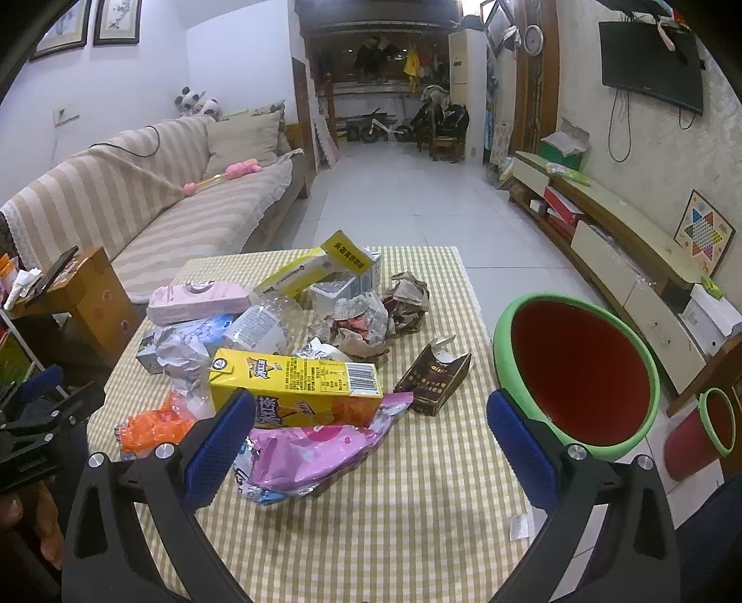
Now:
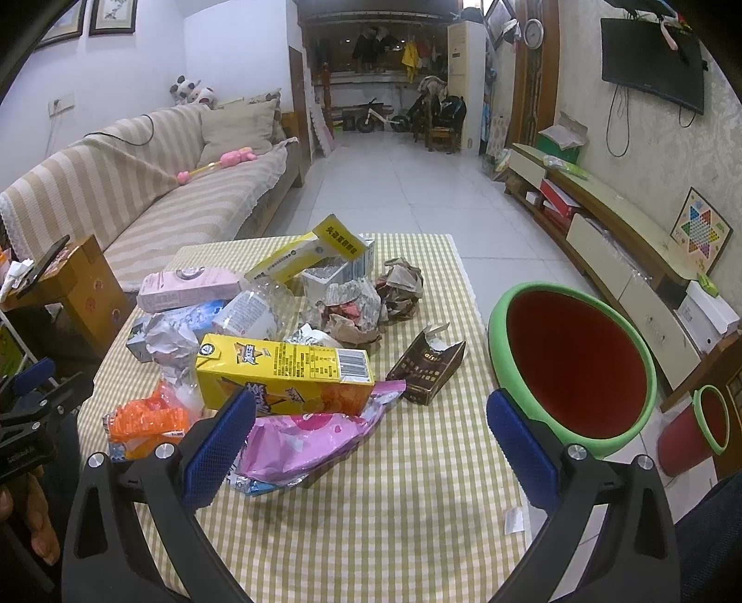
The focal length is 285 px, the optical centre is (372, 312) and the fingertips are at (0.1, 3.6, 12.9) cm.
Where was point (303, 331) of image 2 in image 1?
[313, 345]
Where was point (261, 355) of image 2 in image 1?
[273, 369]
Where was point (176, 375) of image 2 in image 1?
[187, 388]
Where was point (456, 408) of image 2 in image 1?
[462, 418]
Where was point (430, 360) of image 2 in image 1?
[436, 372]
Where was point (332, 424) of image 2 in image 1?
[342, 435]
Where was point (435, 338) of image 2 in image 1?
[442, 350]
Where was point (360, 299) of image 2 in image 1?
[367, 313]
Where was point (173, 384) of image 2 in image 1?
[184, 396]
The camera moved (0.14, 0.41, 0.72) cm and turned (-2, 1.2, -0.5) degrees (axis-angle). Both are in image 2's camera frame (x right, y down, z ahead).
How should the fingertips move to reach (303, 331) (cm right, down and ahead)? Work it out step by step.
Match in image 1: (313, 345)
Lens distortion: small
Without the rotation = (313, 345) rotated by (2, -1.2, 0.5) degrees = (307, 335)
Parallax in x = 307 - 303 = 4 px, too small to triangulate
Estimated depth ≈ 27.4 cm
Right of the camera = (x - centre x) × depth / focal length = (303 - 372) × 27.4 / 285 = -6.6 cm
Down from the camera = (y - centre y) × depth / focal length = (331 - 312) × 27.4 / 285 = 1.8 cm
From the fingertips = (right, down, depth) - fingertips = (-6.6, 1.8, 27.4) - (0.1, 3.6, 12.9) = (-6.7, -1.8, 14.5) cm
Would the fingertips close on that exact spot? no
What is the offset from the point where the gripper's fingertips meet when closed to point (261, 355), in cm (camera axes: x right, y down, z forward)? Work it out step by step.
Match in image 1: (273, 369)
Lens distortion: small
Without the rotation = (273, 369) rotated by (2, -1.2, 0.5) degrees = (266, 358)
Parallax in x = 266 - 261 = 5 px, too small to triangulate
Estimated depth ≈ 19.0 cm
Right of the camera ≈ -7.8 cm
Down from the camera ≈ 3.1 cm
From the fingertips = (right, down, depth) - fingertips = (-7.8, 3.1, 19.0) - (0.1, 3.6, 12.9) = (-7.9, -0.5, 6.1) cm
Would the fingertips close on that exact spot? no
